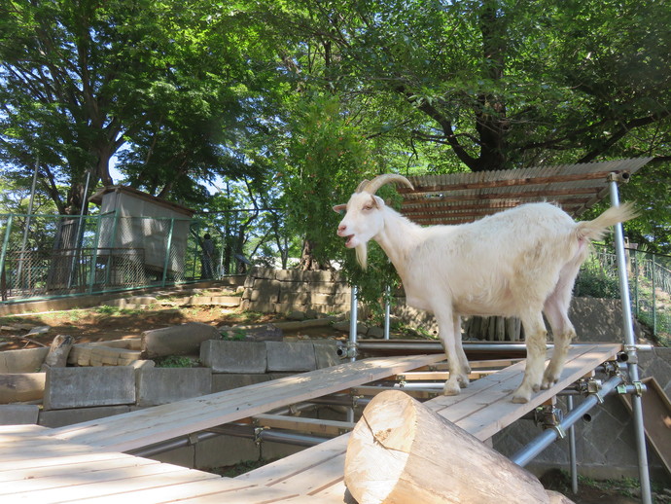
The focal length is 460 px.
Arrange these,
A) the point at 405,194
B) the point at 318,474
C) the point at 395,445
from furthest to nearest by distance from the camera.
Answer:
the point at 405,194, the point at 318,474, the point at 395,445

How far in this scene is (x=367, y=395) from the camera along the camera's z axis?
4340mm

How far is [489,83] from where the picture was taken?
6066 millimetres

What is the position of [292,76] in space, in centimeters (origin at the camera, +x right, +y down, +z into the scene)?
(-74, -301, 796)

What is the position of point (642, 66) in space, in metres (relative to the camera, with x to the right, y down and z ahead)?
(4.61, -2.79, 6.97)

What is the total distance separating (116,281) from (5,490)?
1076 cm

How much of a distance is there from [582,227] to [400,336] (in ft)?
20.2

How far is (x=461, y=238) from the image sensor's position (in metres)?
3.54

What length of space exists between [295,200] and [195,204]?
13.9 metres

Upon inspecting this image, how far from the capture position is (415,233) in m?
3.73

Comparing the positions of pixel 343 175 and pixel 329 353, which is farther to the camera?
pixel 329 353

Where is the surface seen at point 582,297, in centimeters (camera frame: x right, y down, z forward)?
(504, 92, 948)

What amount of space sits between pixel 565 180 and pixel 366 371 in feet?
9.39

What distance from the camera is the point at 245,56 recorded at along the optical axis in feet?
43.8

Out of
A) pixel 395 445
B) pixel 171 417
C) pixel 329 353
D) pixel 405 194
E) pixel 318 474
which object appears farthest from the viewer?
pixel 329 353

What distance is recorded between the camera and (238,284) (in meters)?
13.0

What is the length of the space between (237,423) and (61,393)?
7.87 ft

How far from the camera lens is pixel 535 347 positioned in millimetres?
3199

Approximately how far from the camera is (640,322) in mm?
9703

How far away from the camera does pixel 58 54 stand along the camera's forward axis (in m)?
13.6

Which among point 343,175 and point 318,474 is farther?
point 343,175

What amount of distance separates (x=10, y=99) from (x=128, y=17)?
4306 mm

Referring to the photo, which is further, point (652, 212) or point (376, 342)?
point (652, 212)
